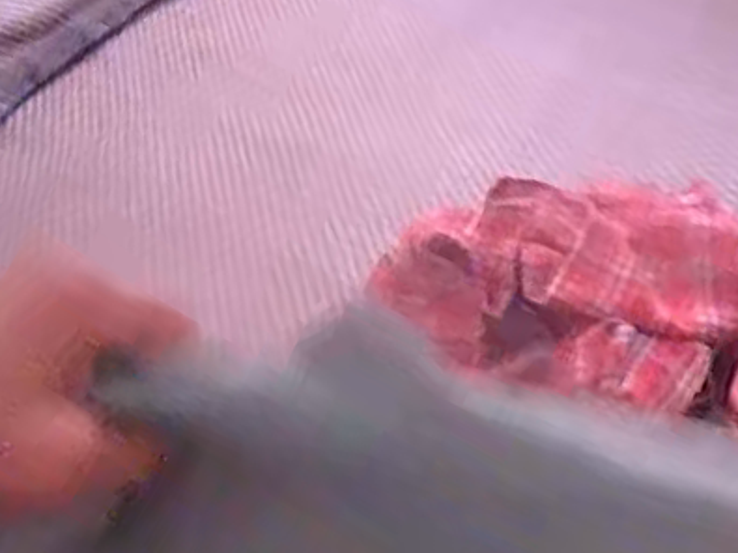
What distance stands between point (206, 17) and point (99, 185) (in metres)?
0.236

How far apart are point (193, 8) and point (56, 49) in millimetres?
197

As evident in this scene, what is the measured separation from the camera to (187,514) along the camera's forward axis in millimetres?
386

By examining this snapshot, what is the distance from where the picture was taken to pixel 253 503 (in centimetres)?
39.6

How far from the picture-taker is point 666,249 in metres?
0.769

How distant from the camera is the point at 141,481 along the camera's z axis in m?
0.368

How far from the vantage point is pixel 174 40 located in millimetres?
1189

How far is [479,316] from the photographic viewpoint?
2.378 feet

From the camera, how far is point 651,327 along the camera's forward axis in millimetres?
720

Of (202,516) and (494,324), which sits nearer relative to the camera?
(202,516)

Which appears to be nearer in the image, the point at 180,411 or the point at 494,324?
the point at 180,411

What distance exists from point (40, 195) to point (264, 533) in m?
0.802

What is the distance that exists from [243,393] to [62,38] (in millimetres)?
821

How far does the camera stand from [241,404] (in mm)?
373

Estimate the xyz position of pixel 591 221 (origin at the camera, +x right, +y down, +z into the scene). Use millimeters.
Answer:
(145, -38, 746)

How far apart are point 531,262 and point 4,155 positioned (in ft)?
1.970

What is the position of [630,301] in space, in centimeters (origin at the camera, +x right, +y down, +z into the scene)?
(16.1, 1.5, 71.1)

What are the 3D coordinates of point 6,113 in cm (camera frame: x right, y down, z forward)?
(-37.0, -16.7, 104.7)

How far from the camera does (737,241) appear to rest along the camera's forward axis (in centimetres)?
76.0
